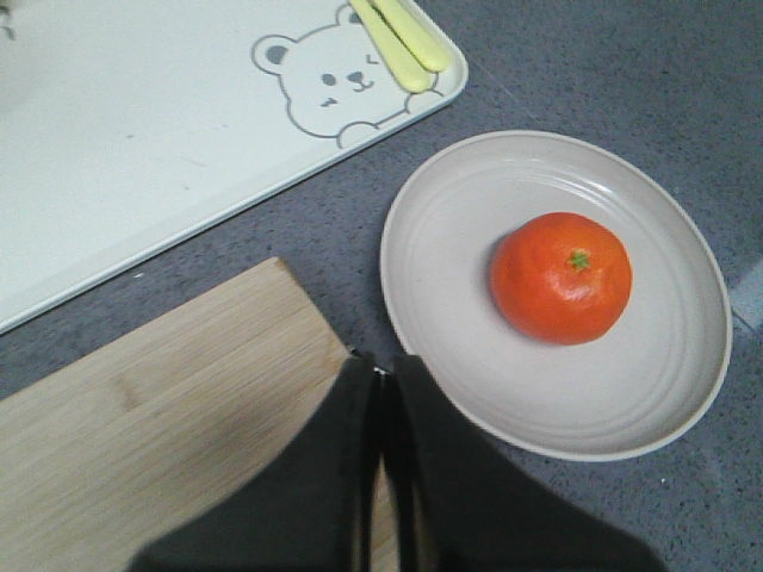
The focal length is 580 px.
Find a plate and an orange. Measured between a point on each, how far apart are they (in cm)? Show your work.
Plate: at (610, 398), depth ≈ 32.5 cm
Orange: at (560, 271), depth ≈ 29.4 cm
Gap in the image plane ≈ 8.0 cm
Depth gap = 32.5 - 29.4 = 3.1 cm
Distance = √(gap in the image plane² + depth gap²) = √(8.0² + 3.1²) = 8.6 cm
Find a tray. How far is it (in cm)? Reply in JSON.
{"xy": [155, 118], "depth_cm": 36.0}
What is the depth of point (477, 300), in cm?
34.2
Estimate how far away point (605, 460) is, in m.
0.289
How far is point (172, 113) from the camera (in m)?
0.363
